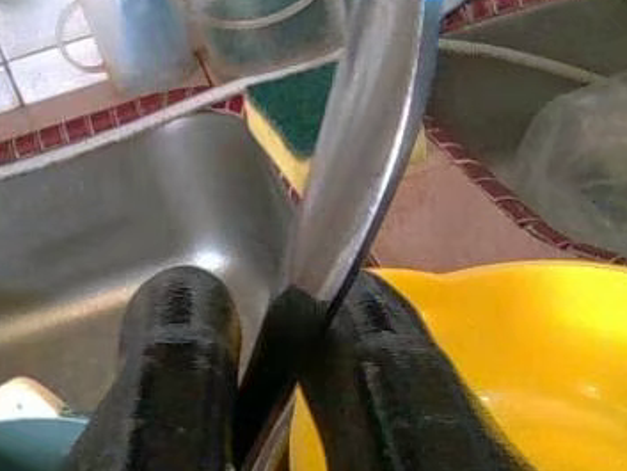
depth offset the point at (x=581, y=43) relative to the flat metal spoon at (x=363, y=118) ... 470 millimeters
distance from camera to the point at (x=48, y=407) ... 140 millimeters
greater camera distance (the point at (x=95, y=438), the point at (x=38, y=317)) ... The point at (x=38, y=317)
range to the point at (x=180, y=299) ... 85 millimeters
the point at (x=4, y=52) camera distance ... 521 millimeters
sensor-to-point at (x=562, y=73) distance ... 540 millimeters
